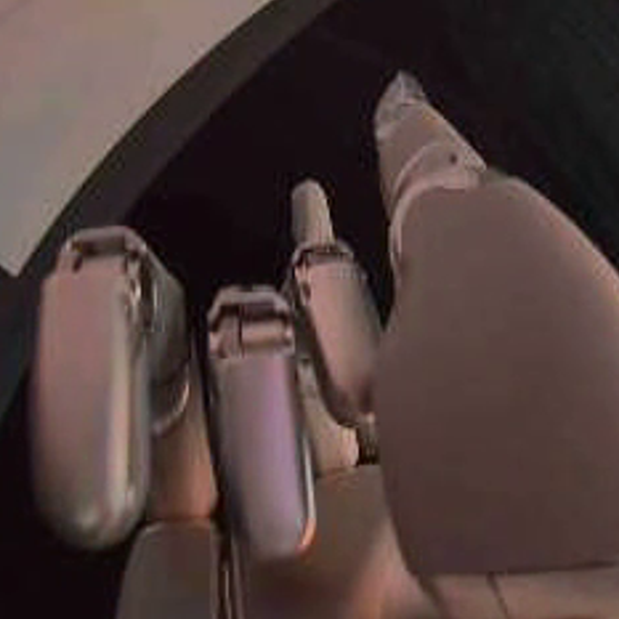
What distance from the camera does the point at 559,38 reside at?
3.093ft

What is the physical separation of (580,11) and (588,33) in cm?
12.2

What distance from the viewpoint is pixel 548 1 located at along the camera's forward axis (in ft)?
3.251

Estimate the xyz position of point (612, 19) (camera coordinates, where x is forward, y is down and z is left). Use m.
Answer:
(1.125, -1.217, -1.511)

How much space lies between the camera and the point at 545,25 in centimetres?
94.3

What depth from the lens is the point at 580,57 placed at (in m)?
0.957

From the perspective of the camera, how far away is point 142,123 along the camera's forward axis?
22.4 cm

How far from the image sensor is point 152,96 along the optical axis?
209 millimetres

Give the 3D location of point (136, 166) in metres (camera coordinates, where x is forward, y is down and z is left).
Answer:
(0.247, -0.079, 0.131)

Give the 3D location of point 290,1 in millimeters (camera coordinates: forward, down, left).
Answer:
(280, -220, 30)

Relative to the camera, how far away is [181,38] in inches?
7.71

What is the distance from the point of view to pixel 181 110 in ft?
0.835

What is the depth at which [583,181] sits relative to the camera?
81.7 cm

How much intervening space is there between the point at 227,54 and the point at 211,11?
0.057 m
